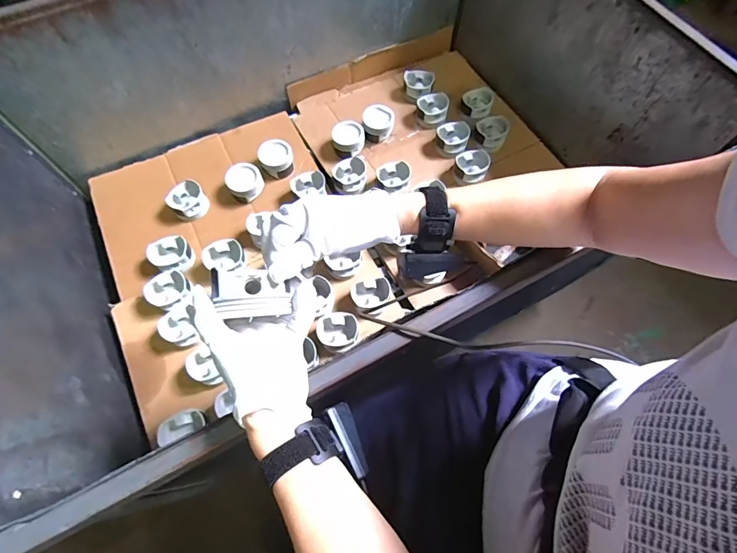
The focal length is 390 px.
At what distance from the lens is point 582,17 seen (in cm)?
73.7

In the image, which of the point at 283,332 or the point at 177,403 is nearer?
the point at 283,332

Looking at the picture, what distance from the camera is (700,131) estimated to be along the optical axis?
64.3 centimetres

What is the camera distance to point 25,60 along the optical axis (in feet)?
2.185

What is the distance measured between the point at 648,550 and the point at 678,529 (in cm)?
2.1

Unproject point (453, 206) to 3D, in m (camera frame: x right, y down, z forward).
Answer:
(0.085, -0.069, 0.390)

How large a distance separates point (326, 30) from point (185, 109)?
36.5 cm

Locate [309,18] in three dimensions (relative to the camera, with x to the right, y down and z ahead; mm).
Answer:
(-128, -554, 841)

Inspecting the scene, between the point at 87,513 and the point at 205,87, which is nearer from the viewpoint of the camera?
the point at 87,513

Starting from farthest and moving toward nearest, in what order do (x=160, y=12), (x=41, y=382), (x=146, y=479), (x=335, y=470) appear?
(x=160, y=12)
(x=41, y=382)
(x=146, y=479)
(x=335, y=470)

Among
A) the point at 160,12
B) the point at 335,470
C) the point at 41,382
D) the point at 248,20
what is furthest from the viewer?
the point at 248,20

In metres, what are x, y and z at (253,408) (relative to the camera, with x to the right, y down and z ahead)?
(-0.097, 0.111, 0.330)

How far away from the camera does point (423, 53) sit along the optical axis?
3.490ft

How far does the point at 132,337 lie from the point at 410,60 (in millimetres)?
956

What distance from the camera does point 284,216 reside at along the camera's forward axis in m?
0.383

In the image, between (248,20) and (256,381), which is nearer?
(256,381)

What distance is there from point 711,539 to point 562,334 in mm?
1018

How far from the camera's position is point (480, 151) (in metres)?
0.895

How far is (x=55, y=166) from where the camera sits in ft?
2.728

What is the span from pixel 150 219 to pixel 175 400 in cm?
40.7

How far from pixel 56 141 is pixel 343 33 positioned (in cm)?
66.0

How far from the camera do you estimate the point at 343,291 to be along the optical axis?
776 mm

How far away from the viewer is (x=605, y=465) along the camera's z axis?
0.796 ft
